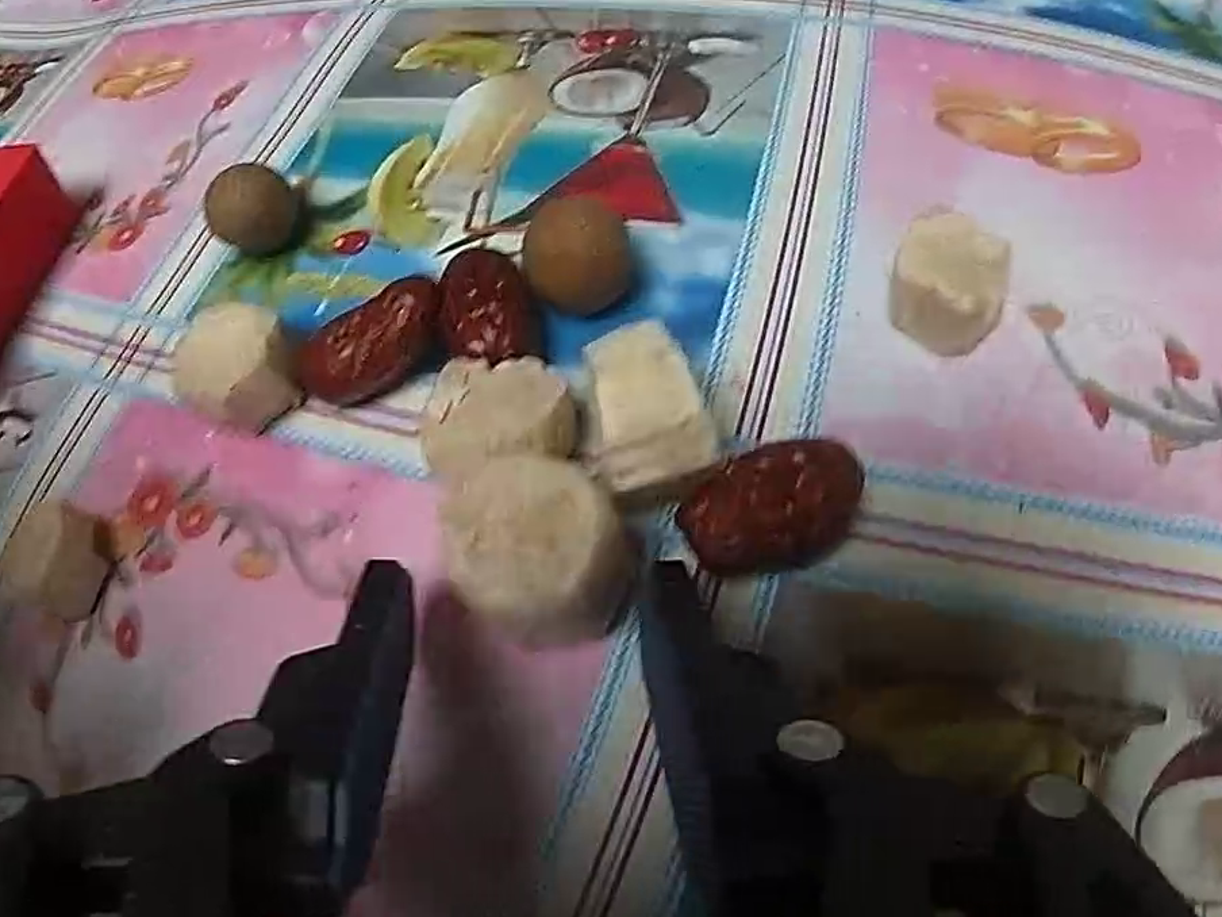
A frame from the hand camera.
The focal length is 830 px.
Would 'it's to the right of the pale fruit chunk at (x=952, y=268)' be a correct hint for locating the brown round fruit at (x=576, y=256) in this photo?
Answer:
no
When the pale fruit chunk is pulled away from the brown round fruit at (x=576, y=256), which side of the pale fruit chunk goes last, right or left?
Answer:
left
